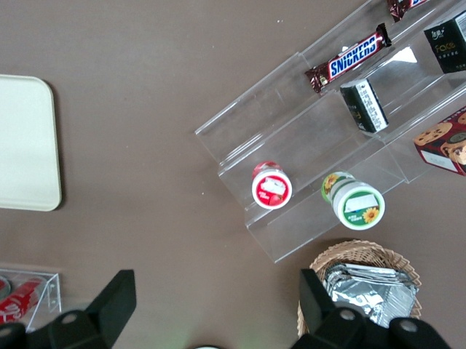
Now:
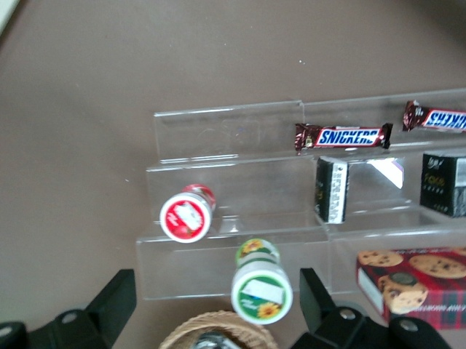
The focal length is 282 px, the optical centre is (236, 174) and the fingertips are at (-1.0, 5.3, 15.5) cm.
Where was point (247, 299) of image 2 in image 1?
[352, 215]
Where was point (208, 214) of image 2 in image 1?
[286, 177]
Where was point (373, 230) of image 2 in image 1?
[416, 116]
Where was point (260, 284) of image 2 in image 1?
[354, 200]
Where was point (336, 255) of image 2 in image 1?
[397, 152]
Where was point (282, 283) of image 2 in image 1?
[370, 190]
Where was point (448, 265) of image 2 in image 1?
out of view
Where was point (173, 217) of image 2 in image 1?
[263, 193]
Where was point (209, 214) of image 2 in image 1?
[286, 177]
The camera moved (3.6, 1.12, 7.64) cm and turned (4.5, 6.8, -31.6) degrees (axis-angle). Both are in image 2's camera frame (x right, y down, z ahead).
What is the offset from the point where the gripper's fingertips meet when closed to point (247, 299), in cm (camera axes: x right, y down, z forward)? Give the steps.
In image 1: (352, 215)
Lens distortion: small
Without the rotation = (352, 215) rotated by (-4.5, -6.8, 31.6) degrees = (275, 281)
Disparity in x = 275 - 247 = 28 px
Pixels from centre = 275 - 236 = 39 px
Depth = (focal length * move right - pixels from centre * move ahead) / disparity = (282 * 3.6 - 39 * 7.64) / 28 = (1015.2 - 297.96) / 28 = 717.24 / 28 = 25.6 cm
Right of the camera = (x - centre x) * depth / focal length = (247 - 236) * 25.6 / 282 = 1.0 cm
Down from the camera = (y - centre y) * depth / focal length = (299 - 174) * 25.6 / 282 = 11.3 cm
From the fingertips = (right, down, depth) - fingertips = (1.0, 11.3, 25.6) - (-1.0, 5.3, 15.5) = (2.0, 6.0, 10.1) cm
Between the fingers? no
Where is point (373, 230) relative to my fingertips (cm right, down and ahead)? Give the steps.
In image 1: (416, 116)
Lens distortion: small
Without the rotation = (416, 116) rotated by (-4.5, -6.8, 31.6) degrees = (371, 228)
Disparity in x = 371 - 373 = -2 px, too small to triangulate
Estimated depth: about 33.0 cm
Right of the camera: about 16.2 cm
Down from the camera: about 6.6 cm
From the fingertips = (right, down, depth) - fingertips = (16.2, 6.6, 33.0) - (-1.0, 5.3, 15.5) = (17.2, 1.3, 17.5) cm
Between the fingers? no
